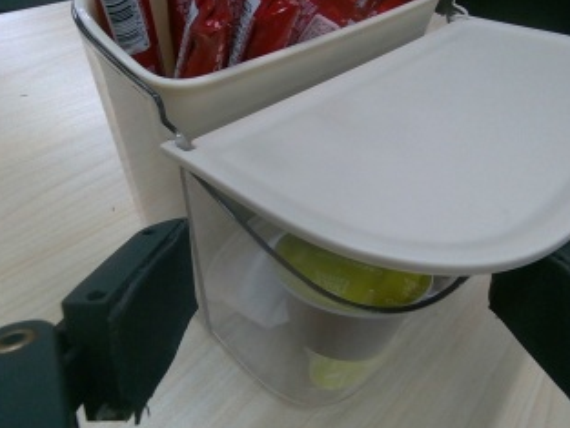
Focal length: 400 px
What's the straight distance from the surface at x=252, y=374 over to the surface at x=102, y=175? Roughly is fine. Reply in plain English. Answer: It comes to 16 centimeters.
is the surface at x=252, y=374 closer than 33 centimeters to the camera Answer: Yes
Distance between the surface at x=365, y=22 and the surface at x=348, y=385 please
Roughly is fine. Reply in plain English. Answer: 15 centimeters or so.
